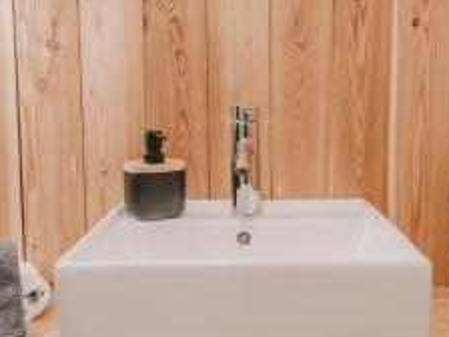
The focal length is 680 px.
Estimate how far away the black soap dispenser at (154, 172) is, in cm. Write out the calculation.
Opposite edges: (154, 128), (154, 220)
Real span ≈ 17.6 cm
Apparent span = 220 - 128 = 92 px
Distance = focal length * real span / apparent span = 680 * 17.6 / 92 = 130.1 cm
